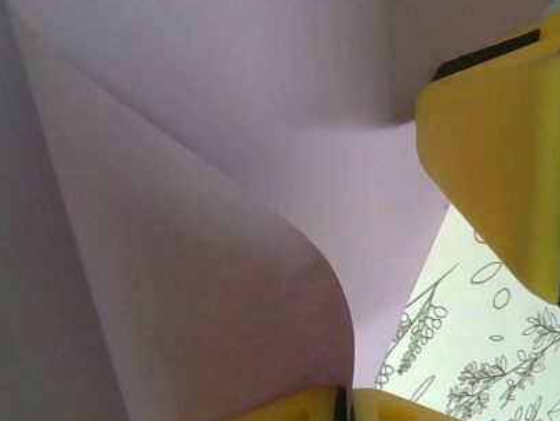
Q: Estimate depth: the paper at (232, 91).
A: 3.6 in
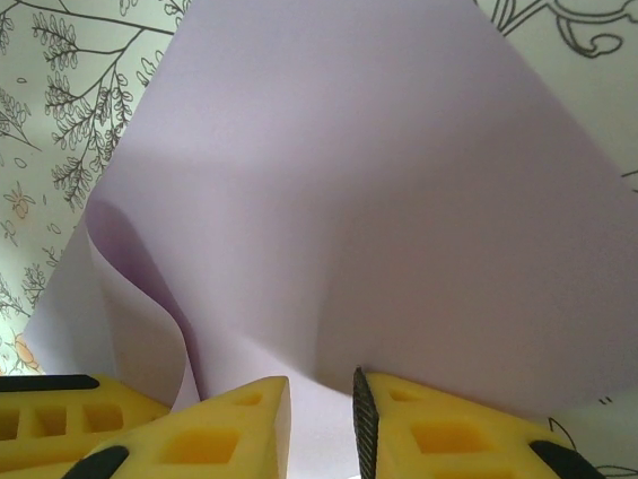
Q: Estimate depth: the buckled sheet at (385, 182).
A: 3.0 in
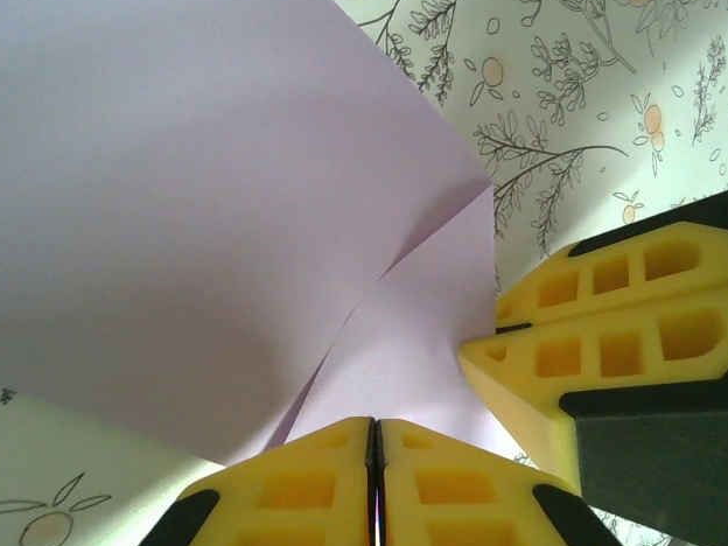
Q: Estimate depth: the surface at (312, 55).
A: 4.3 in
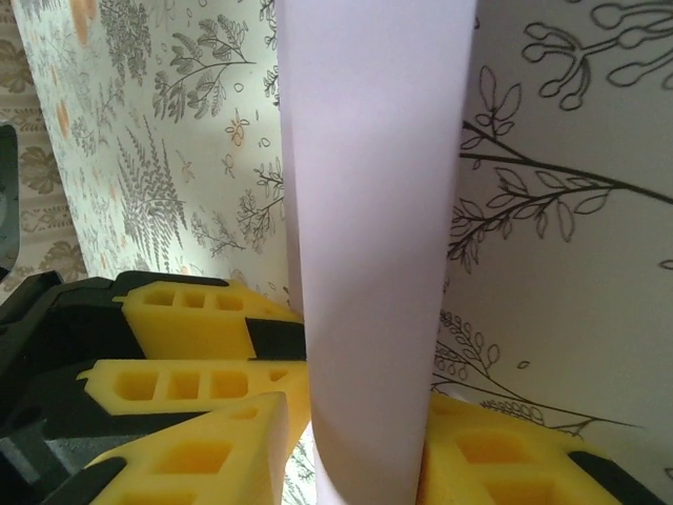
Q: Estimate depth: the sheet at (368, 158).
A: 2.1 in
